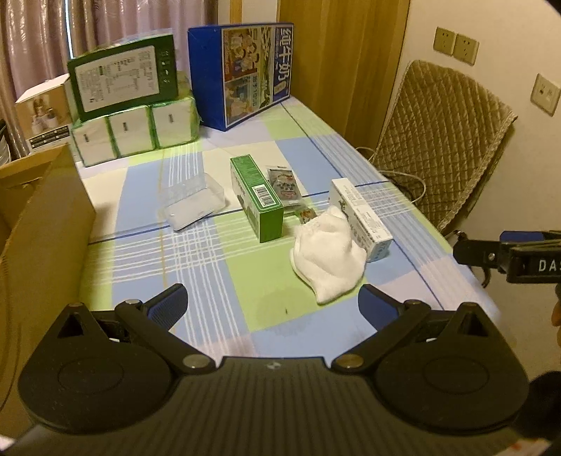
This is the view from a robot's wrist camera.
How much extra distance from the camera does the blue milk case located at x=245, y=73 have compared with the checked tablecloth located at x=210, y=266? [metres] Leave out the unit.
0.191
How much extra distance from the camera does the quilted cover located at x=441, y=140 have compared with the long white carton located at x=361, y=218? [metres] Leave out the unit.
0.356
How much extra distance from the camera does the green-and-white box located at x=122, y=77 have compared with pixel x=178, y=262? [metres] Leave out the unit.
0.053
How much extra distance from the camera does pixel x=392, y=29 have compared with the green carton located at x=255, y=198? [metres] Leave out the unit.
0.369
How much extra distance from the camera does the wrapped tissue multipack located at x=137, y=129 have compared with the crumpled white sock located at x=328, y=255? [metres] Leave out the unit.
0.158
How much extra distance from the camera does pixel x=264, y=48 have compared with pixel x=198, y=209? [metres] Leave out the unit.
0.141
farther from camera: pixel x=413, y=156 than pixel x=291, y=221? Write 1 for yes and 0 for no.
1
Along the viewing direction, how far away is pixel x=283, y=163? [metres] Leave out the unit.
0.457
